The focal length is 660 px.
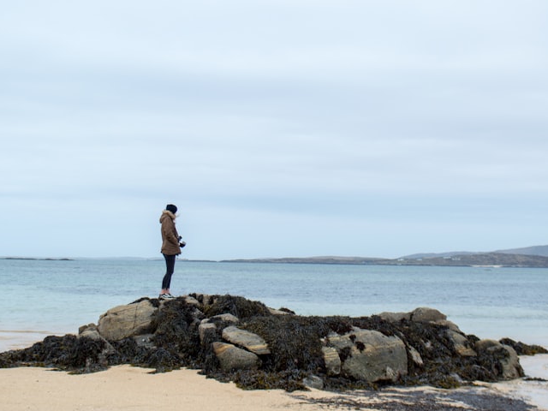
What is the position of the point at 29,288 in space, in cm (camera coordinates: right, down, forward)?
(-1485, 507, 4077)

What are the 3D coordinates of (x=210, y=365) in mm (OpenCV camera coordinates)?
(-961, 2419, 9959)

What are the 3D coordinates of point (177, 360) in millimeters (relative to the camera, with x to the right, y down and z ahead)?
(-1521, 2454, 10459)

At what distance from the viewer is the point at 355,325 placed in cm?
1108

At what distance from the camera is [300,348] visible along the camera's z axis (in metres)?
9.96

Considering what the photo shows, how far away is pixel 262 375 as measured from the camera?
9182 mm

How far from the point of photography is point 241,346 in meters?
10.1

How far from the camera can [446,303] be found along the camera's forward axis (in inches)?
1351

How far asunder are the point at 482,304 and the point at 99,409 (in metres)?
29.7

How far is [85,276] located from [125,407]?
2404 inches

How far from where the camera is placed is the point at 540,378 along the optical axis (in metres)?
11.0

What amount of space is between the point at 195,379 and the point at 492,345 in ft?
18.5

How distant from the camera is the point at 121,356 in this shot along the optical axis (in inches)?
421

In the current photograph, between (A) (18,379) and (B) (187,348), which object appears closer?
(A) (18,379)

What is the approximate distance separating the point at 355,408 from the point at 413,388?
200cm

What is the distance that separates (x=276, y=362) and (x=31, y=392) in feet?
11.2

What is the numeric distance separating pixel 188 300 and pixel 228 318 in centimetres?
139

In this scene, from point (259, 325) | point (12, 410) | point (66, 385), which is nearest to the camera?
point (12, 410)

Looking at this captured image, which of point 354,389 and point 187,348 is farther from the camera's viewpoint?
point 187,348

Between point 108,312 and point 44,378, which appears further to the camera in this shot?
point 108,312

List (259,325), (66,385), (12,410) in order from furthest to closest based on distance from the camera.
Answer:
(259,325), (66,385), (12,410)

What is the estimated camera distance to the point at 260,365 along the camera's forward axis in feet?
32.1

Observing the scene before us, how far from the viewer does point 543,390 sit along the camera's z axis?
9.82 m
